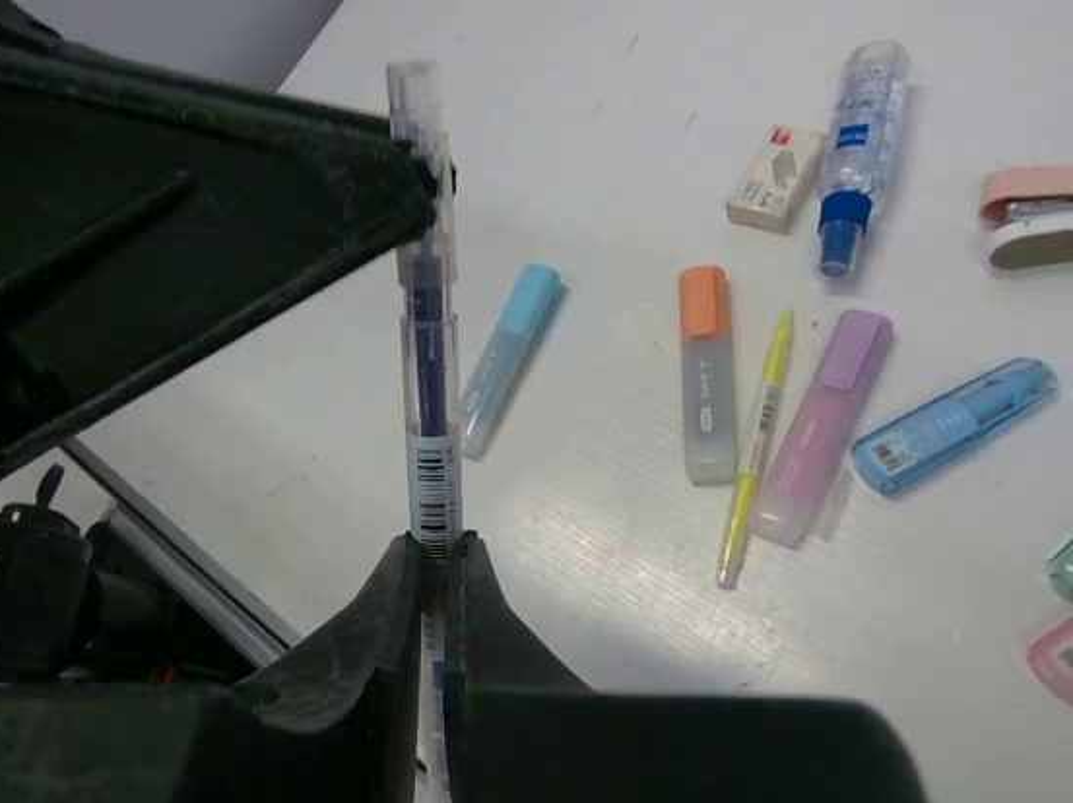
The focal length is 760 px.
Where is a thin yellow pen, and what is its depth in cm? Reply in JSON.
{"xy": [777, 357], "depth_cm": 37.0}
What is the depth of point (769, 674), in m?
0.325
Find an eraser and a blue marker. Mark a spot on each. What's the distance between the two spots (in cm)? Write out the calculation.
Eraser: at (765, 202), depth ≈ 39.3 cm
Blue marker: at (899, 454), depth ≈ 32.3 cm
Difference in the image plane ≈ 13.5 cm
Depth difference = 39.3 - 32.3 = 7.0 cm
Total distance = sqrt(difference in the image plane^2 + depth difference^2) = sqrt(13.5^2 + 7.0^2) = 15.2 cm
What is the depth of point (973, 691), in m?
0.292
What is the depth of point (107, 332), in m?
0.124
